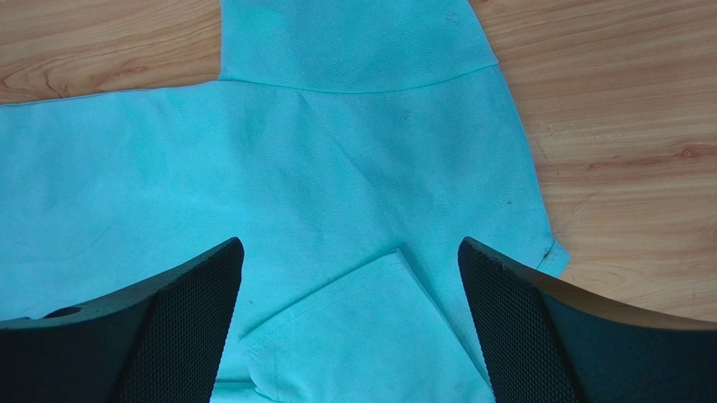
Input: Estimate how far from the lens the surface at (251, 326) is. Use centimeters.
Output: Around 29.7 centimeters.
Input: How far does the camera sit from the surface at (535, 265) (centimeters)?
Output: Around 24.4 centimeters.
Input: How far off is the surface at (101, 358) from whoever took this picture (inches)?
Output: Around 2.6 inches.
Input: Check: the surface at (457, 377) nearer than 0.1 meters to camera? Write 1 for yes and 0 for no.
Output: 0
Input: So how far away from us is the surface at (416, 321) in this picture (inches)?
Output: Around 10.7 inches.
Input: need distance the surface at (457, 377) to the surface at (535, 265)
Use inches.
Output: Around 4.2 inches.
